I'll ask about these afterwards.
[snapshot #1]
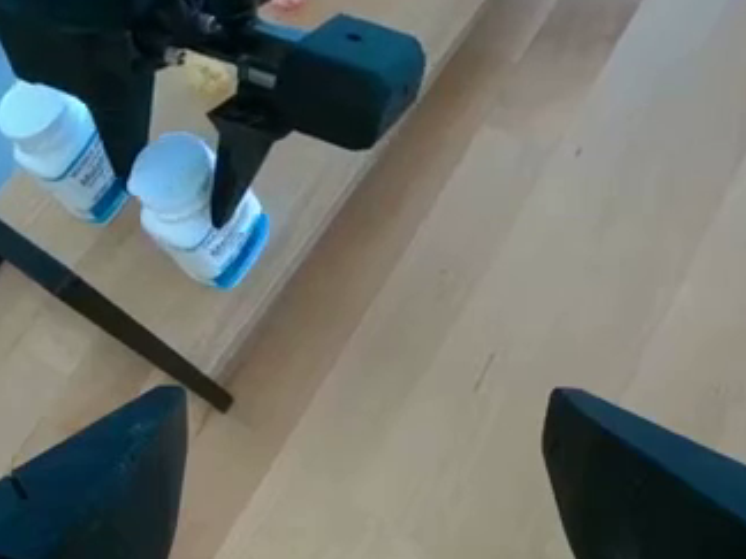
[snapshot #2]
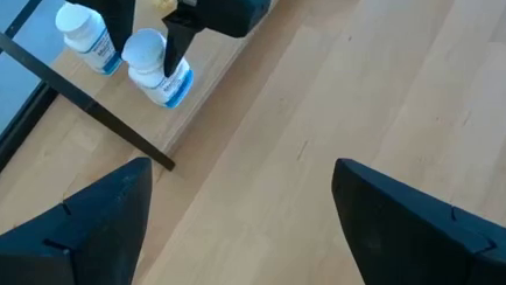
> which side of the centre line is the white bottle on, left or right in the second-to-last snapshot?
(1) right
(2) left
2
